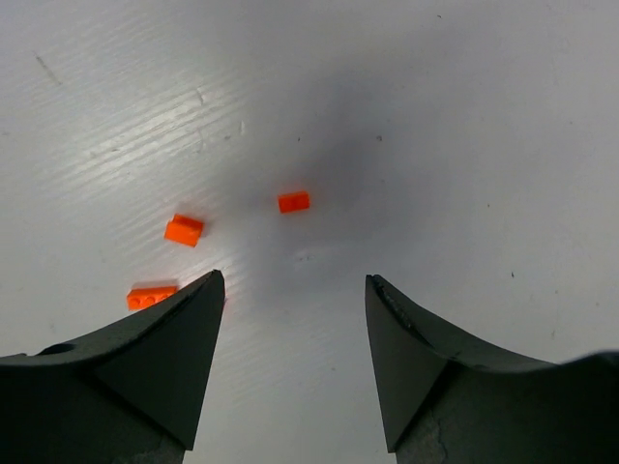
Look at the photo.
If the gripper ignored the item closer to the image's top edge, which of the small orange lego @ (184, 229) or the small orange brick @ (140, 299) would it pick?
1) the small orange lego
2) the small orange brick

2) the small orange brick

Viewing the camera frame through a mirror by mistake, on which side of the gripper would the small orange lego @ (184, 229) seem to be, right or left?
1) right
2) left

1) right

